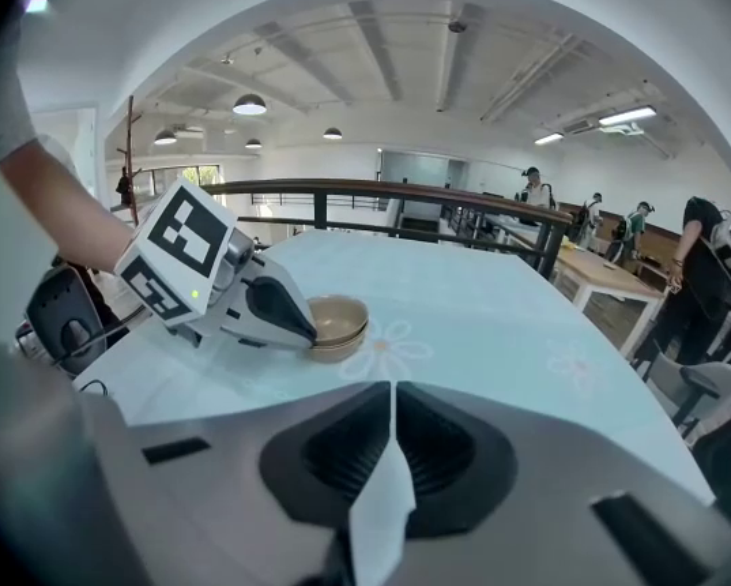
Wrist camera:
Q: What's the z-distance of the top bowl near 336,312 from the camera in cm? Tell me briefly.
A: The top bowl near 336,312 sits about 33.3 cm away.
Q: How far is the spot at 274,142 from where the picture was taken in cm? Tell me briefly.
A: Depth: 545.6 cm.
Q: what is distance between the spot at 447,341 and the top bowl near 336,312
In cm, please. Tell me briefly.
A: approx 18.7 cm
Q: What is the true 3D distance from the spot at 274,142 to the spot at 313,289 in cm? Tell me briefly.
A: Roughly 745.2 cm.
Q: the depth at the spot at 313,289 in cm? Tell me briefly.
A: The depth is 45.8 cm.
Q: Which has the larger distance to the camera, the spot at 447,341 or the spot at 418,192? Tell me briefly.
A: It's the spot at 418,192.
